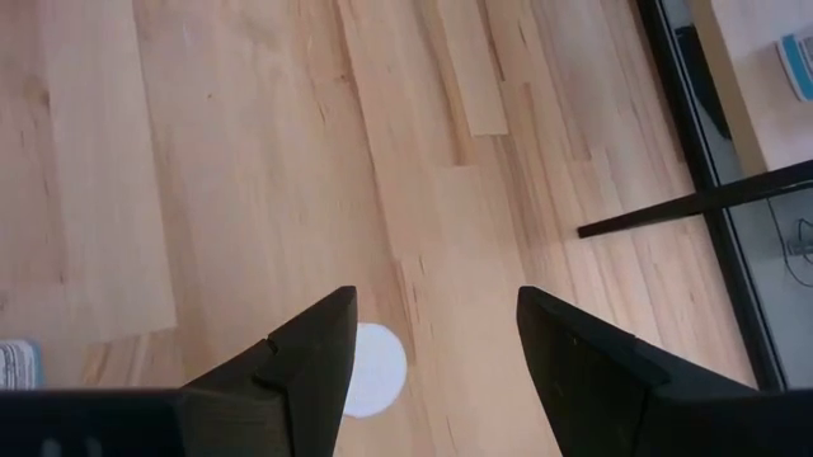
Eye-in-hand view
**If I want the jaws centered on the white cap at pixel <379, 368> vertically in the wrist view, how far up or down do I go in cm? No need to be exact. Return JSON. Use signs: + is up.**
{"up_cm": -8}

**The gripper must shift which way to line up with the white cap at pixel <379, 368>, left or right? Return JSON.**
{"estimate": "left"}

